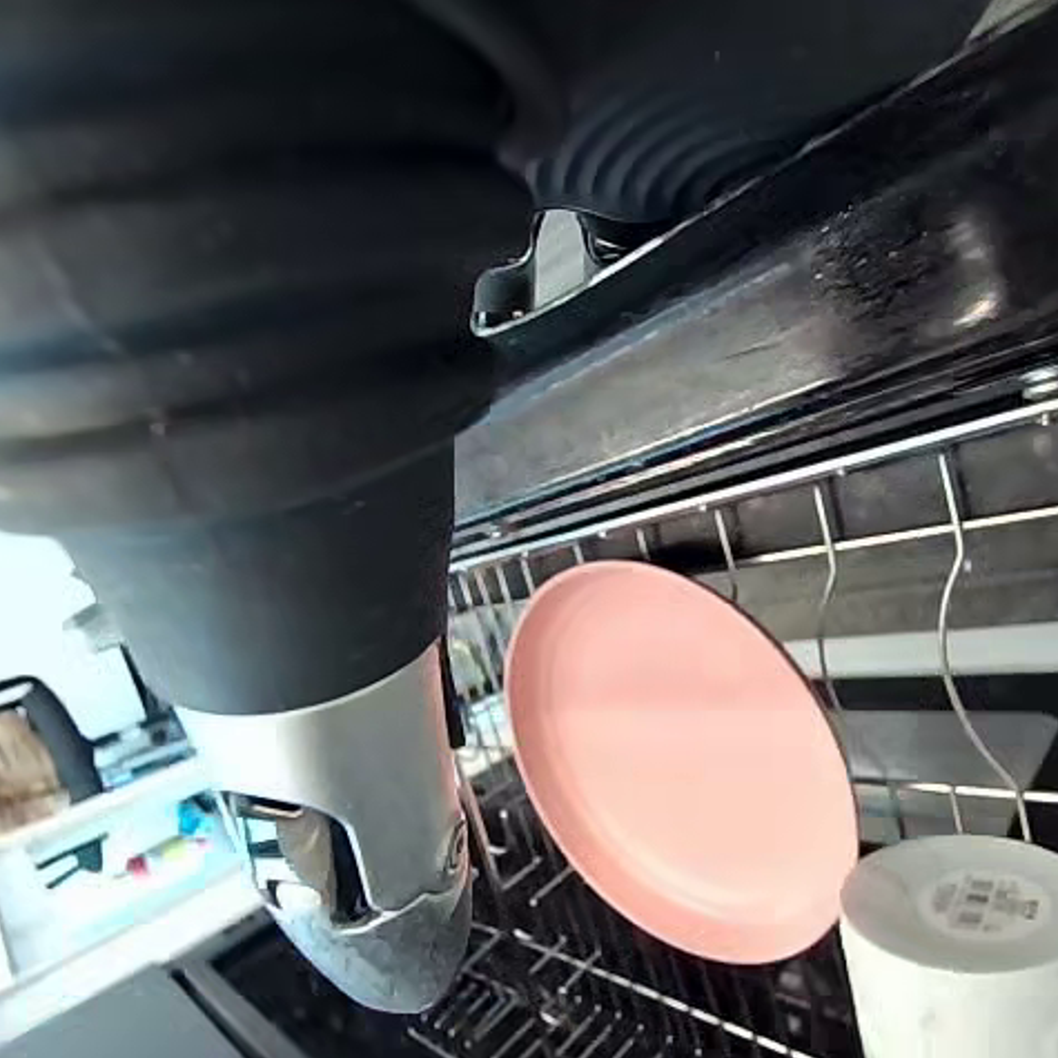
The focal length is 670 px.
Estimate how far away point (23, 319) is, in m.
0.09
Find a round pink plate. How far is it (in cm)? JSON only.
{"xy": [671, 758], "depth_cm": 36.3}
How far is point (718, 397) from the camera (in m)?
0.20
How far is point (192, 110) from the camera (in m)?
0.08
